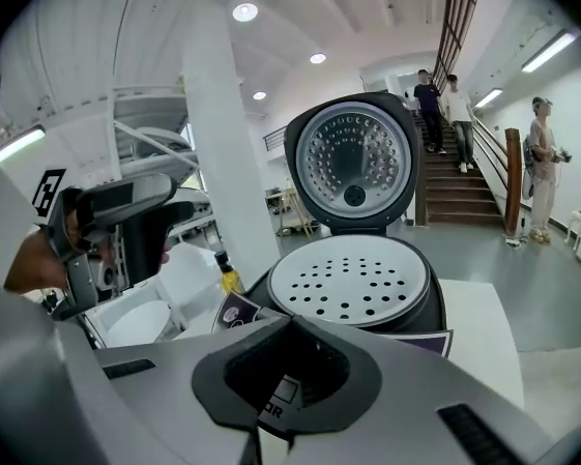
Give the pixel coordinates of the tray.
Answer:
[349, 277]

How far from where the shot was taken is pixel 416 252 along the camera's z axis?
207 millimetres

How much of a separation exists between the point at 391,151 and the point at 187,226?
0.967 meters

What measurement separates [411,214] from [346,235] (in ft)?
7.161

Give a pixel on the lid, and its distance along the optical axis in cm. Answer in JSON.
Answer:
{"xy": [351, 165], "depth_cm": 30.2}

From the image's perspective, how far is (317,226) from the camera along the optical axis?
2.523 metres

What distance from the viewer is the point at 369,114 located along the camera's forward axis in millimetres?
228

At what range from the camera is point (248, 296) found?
21.0 centimetres

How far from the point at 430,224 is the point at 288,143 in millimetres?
2420

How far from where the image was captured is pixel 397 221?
2123 mm

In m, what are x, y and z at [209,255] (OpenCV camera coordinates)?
(-0.799, 0.219, 1.435)

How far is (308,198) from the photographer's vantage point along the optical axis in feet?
1.192

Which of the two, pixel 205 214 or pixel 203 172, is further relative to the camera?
pixel 205 214

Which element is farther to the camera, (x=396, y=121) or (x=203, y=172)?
(x=203, y=172)

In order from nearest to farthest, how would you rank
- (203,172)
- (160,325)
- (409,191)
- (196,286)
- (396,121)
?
(396,121) < (409,191) < (160,325) < (203,172) < (196,286)

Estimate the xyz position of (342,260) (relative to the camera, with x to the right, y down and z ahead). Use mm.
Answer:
(105, 56, 305)

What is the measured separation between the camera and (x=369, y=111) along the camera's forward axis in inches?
8.80

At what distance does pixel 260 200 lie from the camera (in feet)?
2.945

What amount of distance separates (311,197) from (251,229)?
1.937ft
